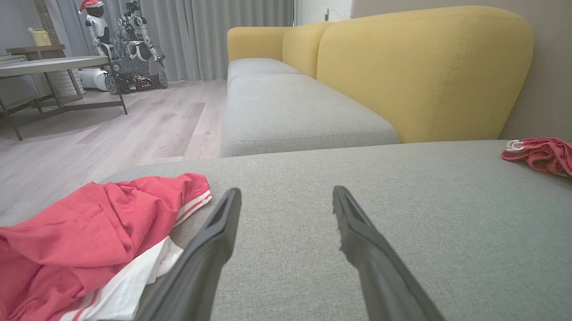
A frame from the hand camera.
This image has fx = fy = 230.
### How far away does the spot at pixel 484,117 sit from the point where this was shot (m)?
0.695 metres.

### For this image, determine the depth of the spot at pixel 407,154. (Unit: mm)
It's 474 millimetres away.

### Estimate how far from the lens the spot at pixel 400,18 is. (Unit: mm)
That's 844 millimetres.

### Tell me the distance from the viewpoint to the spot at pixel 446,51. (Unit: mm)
Estimated at 635 millimetres.

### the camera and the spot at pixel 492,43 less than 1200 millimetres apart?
Yes

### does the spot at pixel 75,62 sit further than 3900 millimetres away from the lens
No

